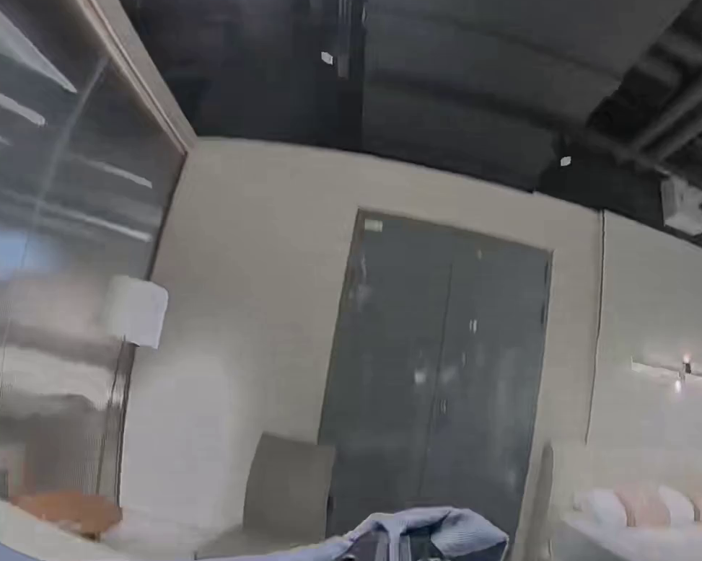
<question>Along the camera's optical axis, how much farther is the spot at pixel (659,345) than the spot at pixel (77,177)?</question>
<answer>The gap is 0.74 metres.</answer>
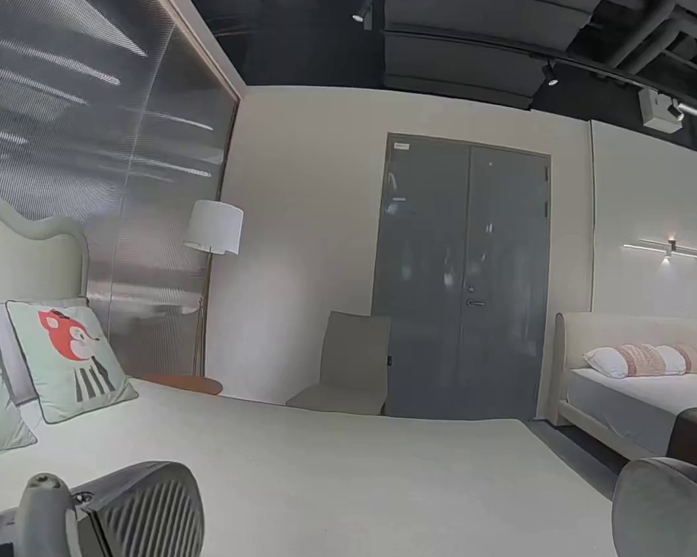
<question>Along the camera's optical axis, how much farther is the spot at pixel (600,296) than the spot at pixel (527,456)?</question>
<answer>The gap is 1.78 metres.</answer>
